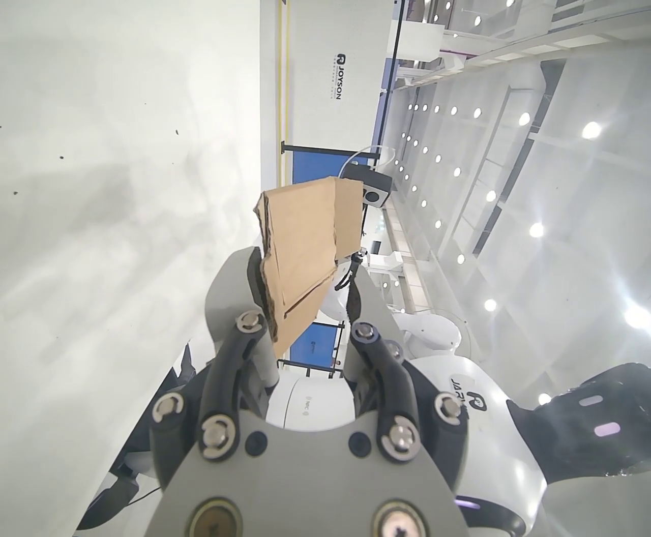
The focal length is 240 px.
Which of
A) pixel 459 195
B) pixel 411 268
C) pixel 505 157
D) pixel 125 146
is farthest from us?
pixel 411 268

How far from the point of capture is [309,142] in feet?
9.05

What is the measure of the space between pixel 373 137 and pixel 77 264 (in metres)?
3.07

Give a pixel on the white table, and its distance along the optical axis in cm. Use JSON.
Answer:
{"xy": [100, 204], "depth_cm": 23.4}

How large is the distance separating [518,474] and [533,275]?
543.4 centimetres

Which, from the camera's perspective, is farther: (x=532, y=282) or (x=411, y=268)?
(x=411, y=268)

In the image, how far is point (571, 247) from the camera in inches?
143.83

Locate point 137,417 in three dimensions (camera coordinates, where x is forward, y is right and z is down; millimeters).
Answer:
(340, -254, 212)

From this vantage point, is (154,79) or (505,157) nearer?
(154,79)

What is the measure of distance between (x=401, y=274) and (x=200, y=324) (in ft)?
24.18

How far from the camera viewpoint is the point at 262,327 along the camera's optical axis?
3.52 inches

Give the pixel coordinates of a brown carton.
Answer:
(305,229)

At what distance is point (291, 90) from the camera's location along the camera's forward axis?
8.193 feet

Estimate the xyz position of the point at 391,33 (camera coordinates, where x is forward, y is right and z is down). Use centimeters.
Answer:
(220.6, 78.3, -231.6)

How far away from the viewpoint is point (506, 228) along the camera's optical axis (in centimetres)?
492.0

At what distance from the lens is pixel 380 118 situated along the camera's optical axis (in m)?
2.63

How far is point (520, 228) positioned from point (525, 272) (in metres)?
0.90

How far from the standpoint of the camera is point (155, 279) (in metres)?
0.34

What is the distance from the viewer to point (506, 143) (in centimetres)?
498.3
